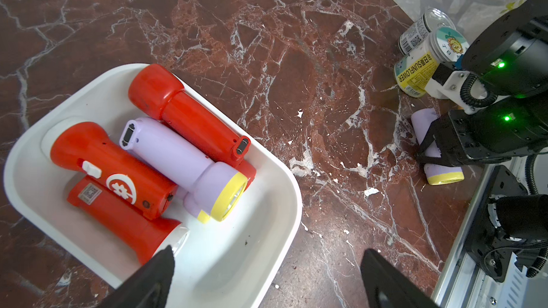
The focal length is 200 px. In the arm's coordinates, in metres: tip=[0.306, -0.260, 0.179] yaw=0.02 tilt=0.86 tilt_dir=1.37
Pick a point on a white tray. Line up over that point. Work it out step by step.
White tray: pixel (229, 262)
Going straight down, the gripper lands at: (233, 239)
Error right in the image ≈ -0.003 m
Error up in the image ≈ -0.023 m
Image right, in the arm's axes = (cos(yaw), sin(yaw)) = (cos(0.02), sin(0.02)) = (1.000, 0.020)
Image up, in the arm's axes = (-sin(yaw), cos(yaw)) = (-0.020, 1.000)
Move = error right × image right + error up × image up = -0.003 × (1.000, 0.020) + (-0.023) × (-0.020, 1.000) = (-0.003, -0.023) m
Target = tip + move = (0.306, -0.260) + (-0.003, -0.023) = (0.303, -0.283) m
Distance to move = √((-0.003)² + (-0.023)²) = 0.023 m
Lined up to begin with (within 0.02 m)? 0.023 ≥ 0.02, so no
